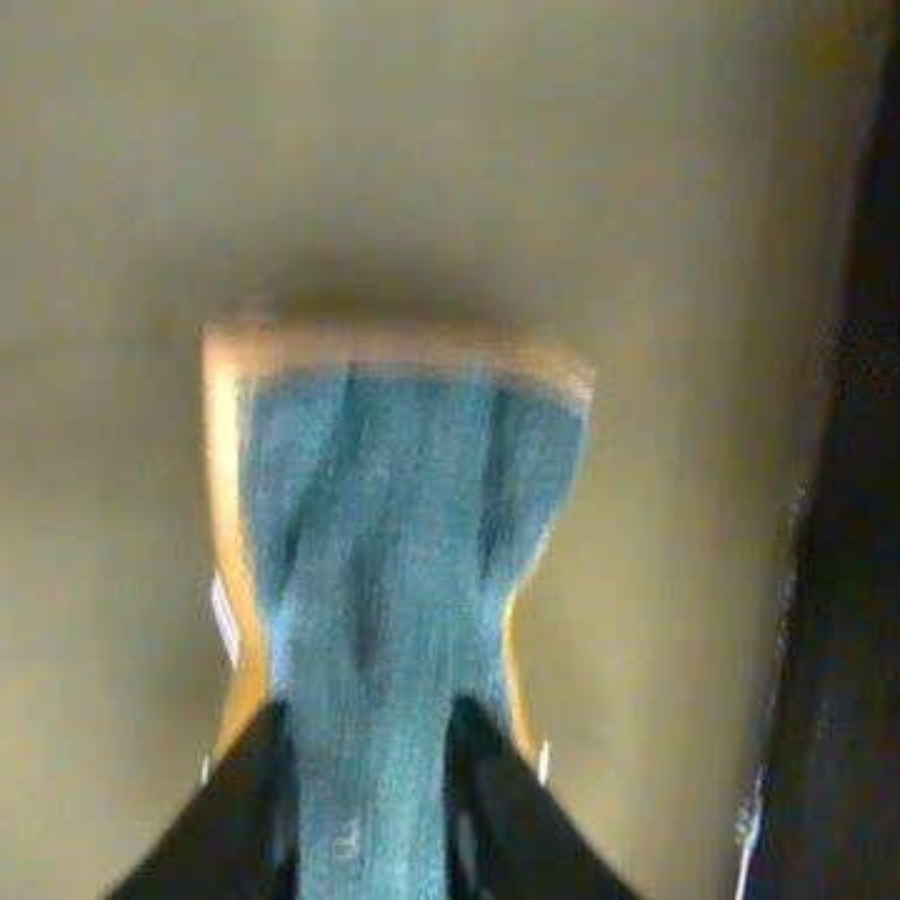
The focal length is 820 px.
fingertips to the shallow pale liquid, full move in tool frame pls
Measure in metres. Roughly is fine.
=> 0.05 metres left, 0.06 metres up and 0.06 metres forward.
